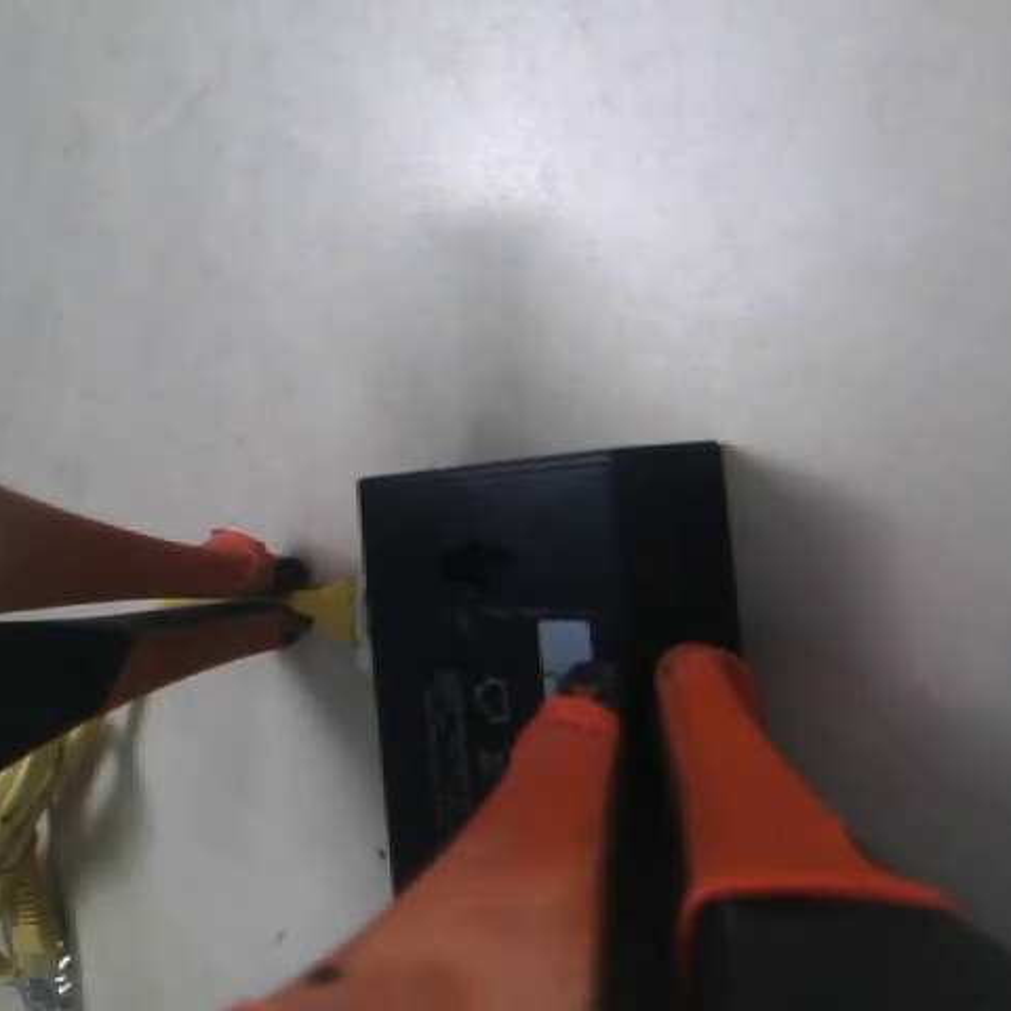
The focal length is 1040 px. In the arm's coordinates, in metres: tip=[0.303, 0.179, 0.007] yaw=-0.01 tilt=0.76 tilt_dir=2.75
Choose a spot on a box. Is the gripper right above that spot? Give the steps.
Box: at (489, 601)
Going straight down, the gripper lands at: (761, 704)
Offset right in the image ~ -0.020 m
Offset up in the image ~ 0.016 m
Image right, in the arm's axes = (cos(yaw), sin(yaw)) = (cos(-0.01), sin(-0.01)) = (1.000, -0.010)
Image up, in the arm's axes = (-sin(yaw), cos(yaw)) = (0.010, 1.000)
Move = offset right * image right + offset up * image up = -0.020 * (1.000, -0.010) + 0.016 * (0.010, 1.000) = (-0.020, 0.016) m
Target = tip + move = (0.303, 0.179) + (-0.020, 0.016) = (0.283, 0.195) m
Distance to move = sqrt((-0.020)**2 + 0.016**2) = 0.026 m
Lined up (within 0.02 m)? 0.026 >= 0.02, so no
